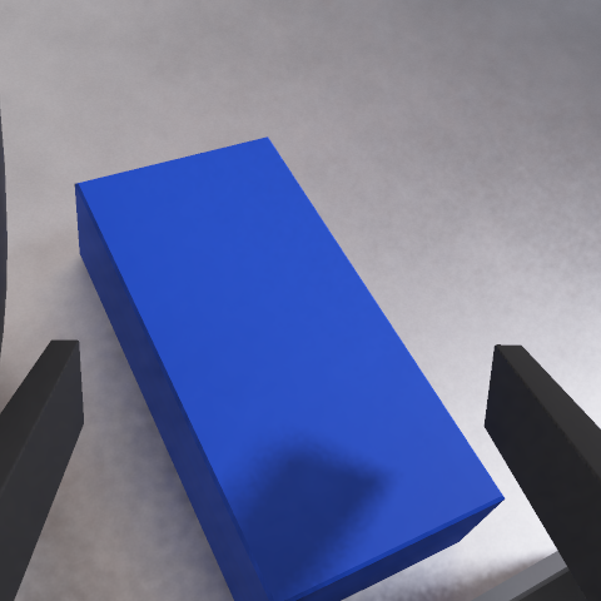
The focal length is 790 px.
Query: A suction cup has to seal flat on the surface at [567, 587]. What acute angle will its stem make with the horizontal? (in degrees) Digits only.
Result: 90
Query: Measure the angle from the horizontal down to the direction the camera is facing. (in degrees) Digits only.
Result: 53
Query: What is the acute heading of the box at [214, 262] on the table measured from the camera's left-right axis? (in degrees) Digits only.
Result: 62
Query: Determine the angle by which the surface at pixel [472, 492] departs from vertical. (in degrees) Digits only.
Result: 90
